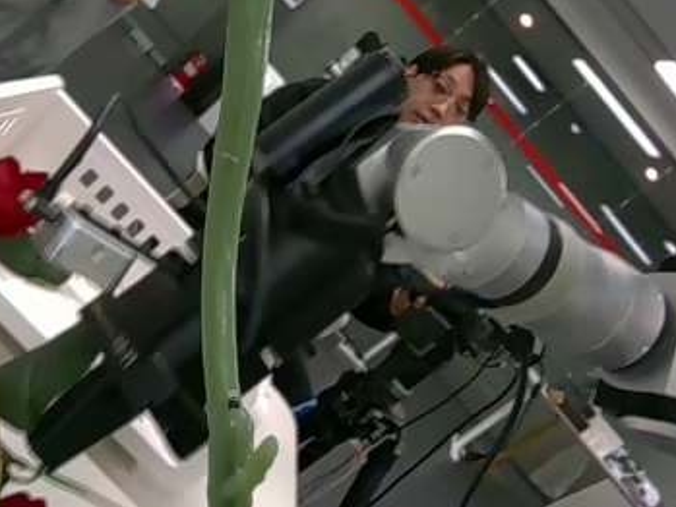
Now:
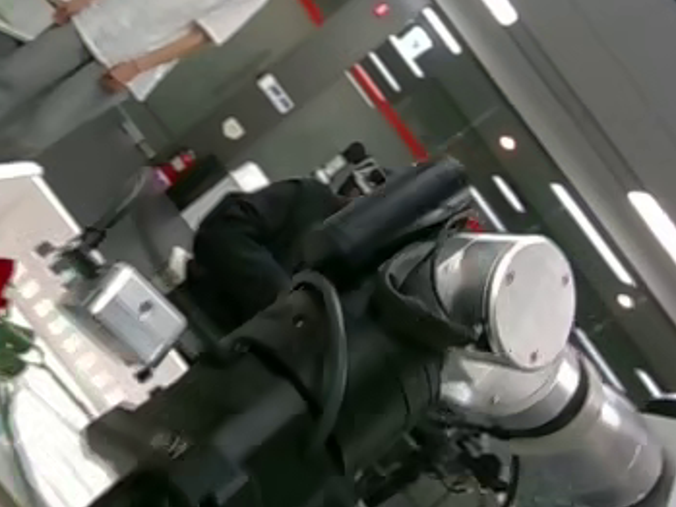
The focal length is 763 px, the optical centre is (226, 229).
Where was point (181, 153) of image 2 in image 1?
[192, 58]
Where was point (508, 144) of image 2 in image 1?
[527, 21]
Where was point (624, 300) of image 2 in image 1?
[652, 174]
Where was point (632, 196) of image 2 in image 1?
[659, 66]
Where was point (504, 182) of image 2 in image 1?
[525, 62]
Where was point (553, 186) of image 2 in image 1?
[575, 63]
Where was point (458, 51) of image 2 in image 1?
out of view
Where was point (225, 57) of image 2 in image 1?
out of view
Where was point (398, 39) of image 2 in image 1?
out of view
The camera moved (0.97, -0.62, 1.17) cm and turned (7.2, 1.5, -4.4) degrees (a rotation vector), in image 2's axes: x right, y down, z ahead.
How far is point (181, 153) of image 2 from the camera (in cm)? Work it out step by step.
In image 1: (192, 58)
Lens distortion: small
With the camera's turn undone = (192, 58) rotated by (-7.2, -1.5, 4.4) degrees = (182, 153)
Parallax in x = 182 - 181 = 1 px, too small to triangulate
Depth by eye ≈ 578.9 cm
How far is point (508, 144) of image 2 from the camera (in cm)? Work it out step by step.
In image 1: (527, 21)
Lens distortion: small
With the camera's turn undone = (527, 21) rotated by (-7.2, -1.5, 4.4) degrees = (508, 144)
Parallax in x = 508 - 508 = 0 px, too small to triangulate
Depth by eye ≈ 536.7 cm
